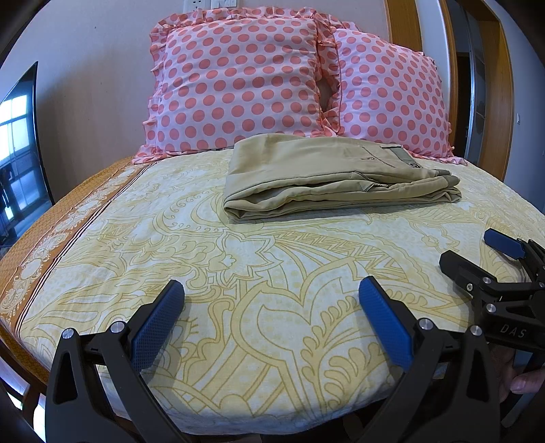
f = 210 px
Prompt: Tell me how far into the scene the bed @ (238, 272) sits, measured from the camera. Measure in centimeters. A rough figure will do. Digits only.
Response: 13

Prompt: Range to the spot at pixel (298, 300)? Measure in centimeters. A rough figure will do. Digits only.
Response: 11

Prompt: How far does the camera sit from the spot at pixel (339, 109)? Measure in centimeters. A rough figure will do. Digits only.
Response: 49

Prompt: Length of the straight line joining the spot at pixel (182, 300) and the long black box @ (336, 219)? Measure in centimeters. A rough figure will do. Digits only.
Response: not in view

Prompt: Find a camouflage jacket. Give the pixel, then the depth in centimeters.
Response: not visible

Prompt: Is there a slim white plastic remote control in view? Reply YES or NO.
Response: NO

